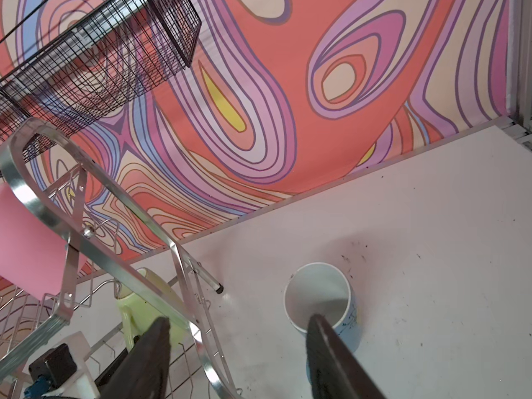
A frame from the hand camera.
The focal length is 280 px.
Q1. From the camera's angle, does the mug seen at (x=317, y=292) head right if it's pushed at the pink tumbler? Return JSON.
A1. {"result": "no"}

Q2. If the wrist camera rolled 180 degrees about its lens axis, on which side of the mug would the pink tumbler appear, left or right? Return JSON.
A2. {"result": "right"}

